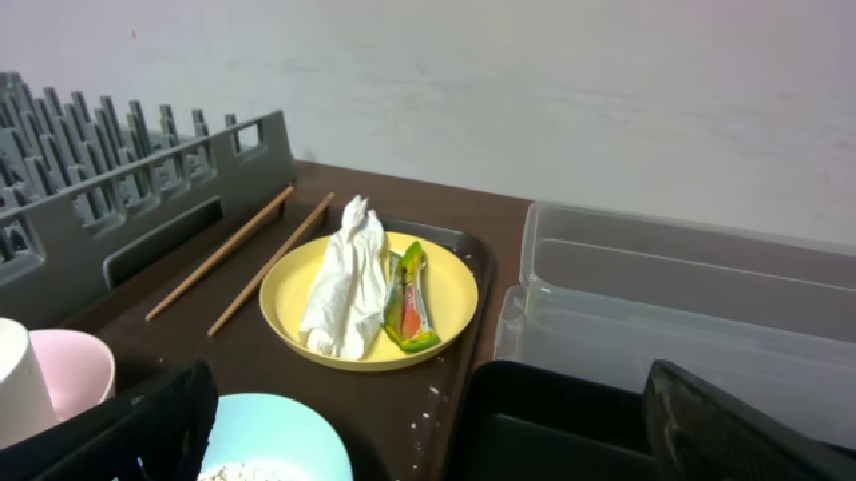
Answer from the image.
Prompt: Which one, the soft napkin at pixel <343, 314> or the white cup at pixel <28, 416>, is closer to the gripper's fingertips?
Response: The white cup.

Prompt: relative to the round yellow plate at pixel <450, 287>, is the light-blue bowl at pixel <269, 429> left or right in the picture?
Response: Left.

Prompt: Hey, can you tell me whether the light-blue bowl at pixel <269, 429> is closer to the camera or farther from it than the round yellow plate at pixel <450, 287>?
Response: Closer.

